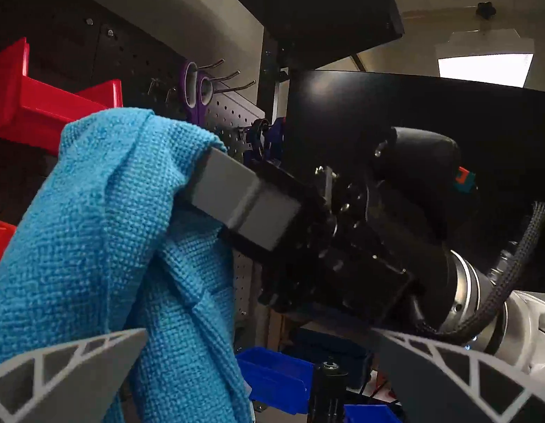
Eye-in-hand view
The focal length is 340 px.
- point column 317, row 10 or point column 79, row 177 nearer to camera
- Should be point column 79, row 177.
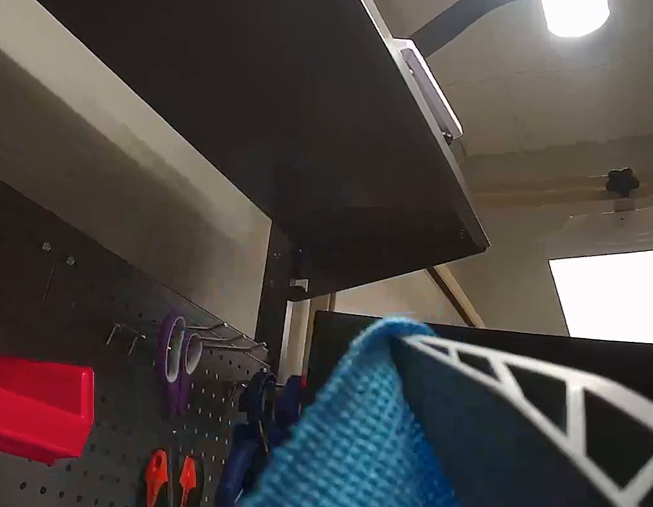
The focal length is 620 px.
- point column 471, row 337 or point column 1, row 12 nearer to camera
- Should be point column 1, row 12.
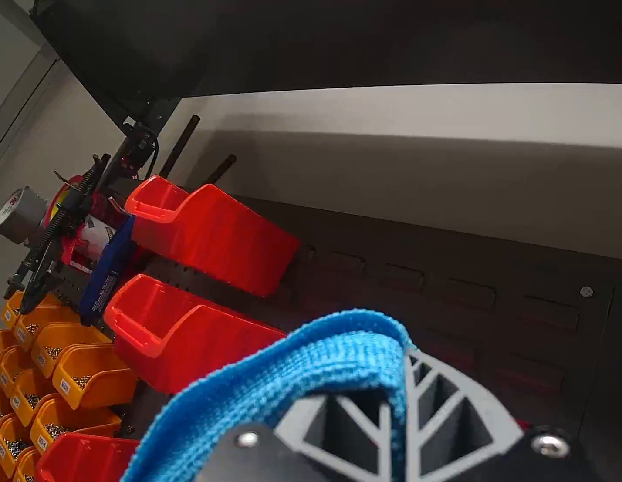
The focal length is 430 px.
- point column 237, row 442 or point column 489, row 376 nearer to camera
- Should be point column 237, row 442.
